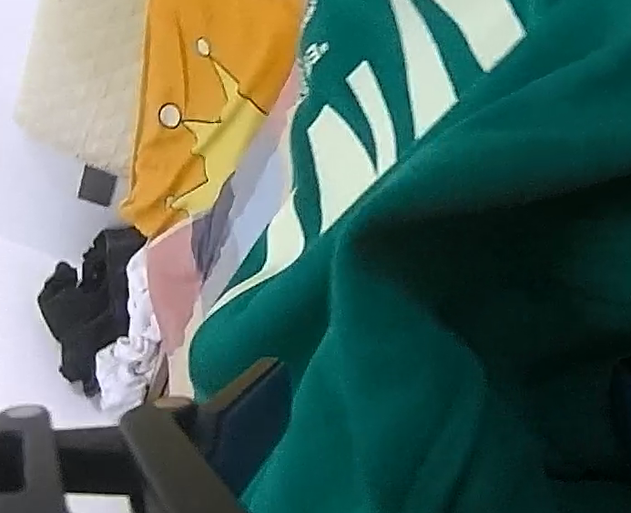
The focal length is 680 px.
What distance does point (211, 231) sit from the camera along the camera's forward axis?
44.81 inches

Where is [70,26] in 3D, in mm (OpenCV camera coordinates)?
(-515, -449, 1267)

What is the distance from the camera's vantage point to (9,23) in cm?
133.0

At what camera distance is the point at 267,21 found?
1042 millimetres

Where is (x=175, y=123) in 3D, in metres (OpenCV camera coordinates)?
(-0.265, -0.240, 1.228)

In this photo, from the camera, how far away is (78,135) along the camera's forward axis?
4.769 feet

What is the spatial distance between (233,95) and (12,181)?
873 mm

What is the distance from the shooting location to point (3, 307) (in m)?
1.691

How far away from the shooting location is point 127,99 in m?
1.372

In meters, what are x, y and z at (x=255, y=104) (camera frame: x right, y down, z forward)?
(-0.101, -0.242, 1.074)

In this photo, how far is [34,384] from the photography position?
160.3 cm

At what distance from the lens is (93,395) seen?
5.342ft

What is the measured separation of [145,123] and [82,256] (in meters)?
0.710

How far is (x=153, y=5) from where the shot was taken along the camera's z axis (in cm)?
111.8
